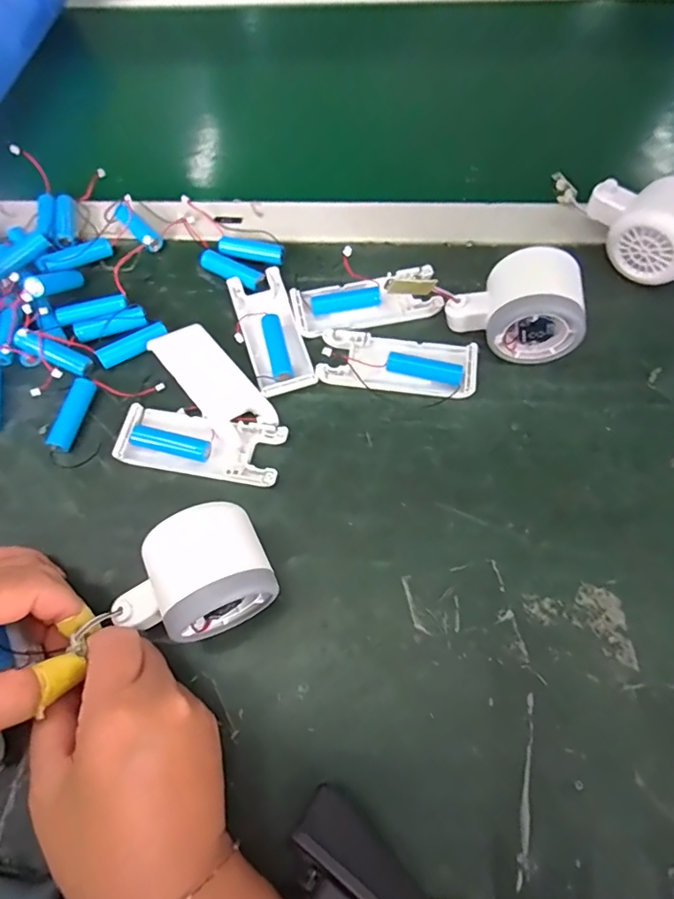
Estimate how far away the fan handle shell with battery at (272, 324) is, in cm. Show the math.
Edges: (266, 268), (306, 387)
True size ≈ 8.9 cm
Size in pixels = sqrt((306 - 266)^2 + (387 - 268)^2) = 126 px
Focal length ≈ 520 px
Distance = focal length * true size / size in pixels = 520 * 8.9 / 126 = 36.7 cm
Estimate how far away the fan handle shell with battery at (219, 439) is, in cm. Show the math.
Edges: (114, 444), (277, 471)
True size ≈ 10.6 cm
Size in pixels = sqrt((277 - 114)^2 + (471 - 444)^2) = 165 px
Distance = focal length * true size / size in pixels = 520 * 10.6 / 165 = 33.4 cm
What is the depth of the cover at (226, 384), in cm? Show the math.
Edges: (173, 331), (273, 444)
True size ≈ 10.1 cm
Size in pixels = sqrt((273 - 173)^2 + (444 - 331)^2) = 151 px
Distance = focal length * true size / size in pixels = 520 * 10.1 / 151 = 34.8 cm
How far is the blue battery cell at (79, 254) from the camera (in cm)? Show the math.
Edges: (38, 268), (111, 246)
True size ≈ 5.9 cm
Size in pixels = sqrt((111 - 38)^2 + (268 - 246)^2) = 76 px
Distance = focal length * true size / size in pixels = 520 * 5.9 / 76 = 40.4 cm
